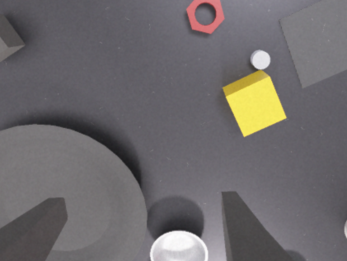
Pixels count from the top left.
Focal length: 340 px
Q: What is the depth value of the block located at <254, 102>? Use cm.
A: 37.7 cm
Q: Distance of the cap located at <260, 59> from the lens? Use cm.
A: 39.6 cm
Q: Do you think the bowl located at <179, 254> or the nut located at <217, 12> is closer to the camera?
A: the nut
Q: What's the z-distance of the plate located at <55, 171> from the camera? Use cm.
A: 47.5 cm
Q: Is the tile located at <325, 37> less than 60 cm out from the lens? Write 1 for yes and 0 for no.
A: 1
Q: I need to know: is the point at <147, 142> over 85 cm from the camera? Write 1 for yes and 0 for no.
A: 0
